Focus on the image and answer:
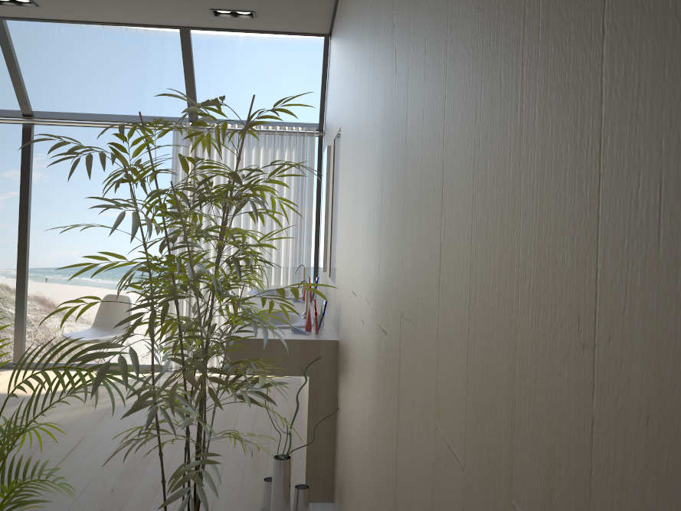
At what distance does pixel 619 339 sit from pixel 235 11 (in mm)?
4616

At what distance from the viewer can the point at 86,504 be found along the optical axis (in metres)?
3.22

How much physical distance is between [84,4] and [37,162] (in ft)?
37.5

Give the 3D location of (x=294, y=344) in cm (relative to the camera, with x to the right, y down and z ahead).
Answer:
(-22, 42, 327)

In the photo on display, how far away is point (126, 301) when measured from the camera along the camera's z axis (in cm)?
542

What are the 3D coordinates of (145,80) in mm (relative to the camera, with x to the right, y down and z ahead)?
(-4533, -4050, 15507)

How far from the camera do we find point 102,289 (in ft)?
51.2

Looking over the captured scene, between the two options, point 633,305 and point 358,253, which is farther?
point 358,253

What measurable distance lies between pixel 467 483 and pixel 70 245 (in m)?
15.7

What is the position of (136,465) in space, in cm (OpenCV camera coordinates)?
(-109, 112, 371)

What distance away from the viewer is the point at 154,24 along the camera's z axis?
500 centimetres

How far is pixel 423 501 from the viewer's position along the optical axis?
1159mm

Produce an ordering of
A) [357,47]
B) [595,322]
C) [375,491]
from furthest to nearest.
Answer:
[357,47], [375,491], [595,322]

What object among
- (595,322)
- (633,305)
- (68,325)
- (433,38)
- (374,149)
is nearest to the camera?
(633,305)

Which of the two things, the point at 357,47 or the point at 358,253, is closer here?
the point at 358,253

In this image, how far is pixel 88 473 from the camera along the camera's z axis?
3587 millimetres

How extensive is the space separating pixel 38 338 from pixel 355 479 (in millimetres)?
14567

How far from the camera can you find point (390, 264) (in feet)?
5.28

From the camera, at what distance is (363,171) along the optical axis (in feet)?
7.57

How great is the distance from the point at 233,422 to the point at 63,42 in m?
13.1

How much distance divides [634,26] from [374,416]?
1487mm

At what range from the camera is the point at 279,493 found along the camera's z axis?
3.05m

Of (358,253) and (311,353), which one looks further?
(311,353)
